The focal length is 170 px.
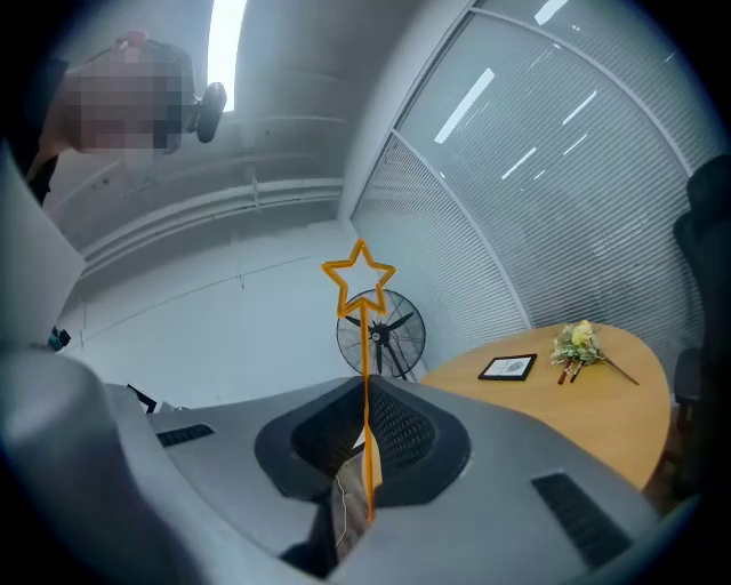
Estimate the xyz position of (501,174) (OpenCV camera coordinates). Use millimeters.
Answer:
(685, -592, 637)

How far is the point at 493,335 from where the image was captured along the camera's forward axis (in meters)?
0.951

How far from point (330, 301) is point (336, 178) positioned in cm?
141.0

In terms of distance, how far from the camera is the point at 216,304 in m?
1.390

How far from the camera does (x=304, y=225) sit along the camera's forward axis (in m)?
2.049

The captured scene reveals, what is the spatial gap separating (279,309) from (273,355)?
0.455m

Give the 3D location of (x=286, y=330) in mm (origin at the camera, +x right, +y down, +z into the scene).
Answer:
(-774, 383, 1546)

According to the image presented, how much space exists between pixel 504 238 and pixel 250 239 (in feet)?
7.644

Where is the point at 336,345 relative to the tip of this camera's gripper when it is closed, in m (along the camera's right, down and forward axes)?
(-0.292, 0.487, 1.537)

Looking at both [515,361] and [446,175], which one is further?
[446,175]

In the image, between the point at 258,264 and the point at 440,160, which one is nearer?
the point at 440,160

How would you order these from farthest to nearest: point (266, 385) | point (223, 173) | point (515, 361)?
point (223, 173) > point (266, 385) > point (515, 361)

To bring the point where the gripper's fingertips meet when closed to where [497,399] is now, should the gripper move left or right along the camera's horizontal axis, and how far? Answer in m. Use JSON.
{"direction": "right", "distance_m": 0.430}

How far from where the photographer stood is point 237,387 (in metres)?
1.210

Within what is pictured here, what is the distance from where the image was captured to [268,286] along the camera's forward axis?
1642 millimetres

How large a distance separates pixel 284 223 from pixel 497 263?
2215 mm

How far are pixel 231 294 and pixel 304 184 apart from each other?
1363mm

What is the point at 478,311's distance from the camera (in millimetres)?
1017

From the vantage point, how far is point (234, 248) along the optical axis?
64.46 inches

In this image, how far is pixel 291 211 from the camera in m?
2.071

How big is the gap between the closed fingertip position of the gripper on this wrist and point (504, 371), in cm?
72.2

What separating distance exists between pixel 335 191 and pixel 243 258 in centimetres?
131.1

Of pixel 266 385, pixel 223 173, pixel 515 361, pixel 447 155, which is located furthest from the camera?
pixel 223 173

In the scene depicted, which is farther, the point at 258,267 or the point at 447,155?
the point at 258,267

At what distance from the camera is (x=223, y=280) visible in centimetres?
148.7

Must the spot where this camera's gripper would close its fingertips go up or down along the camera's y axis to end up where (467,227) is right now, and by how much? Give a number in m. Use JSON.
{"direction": "up", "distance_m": 0.433}

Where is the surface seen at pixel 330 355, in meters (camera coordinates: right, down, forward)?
(-0.349, 0.631, 1.594)
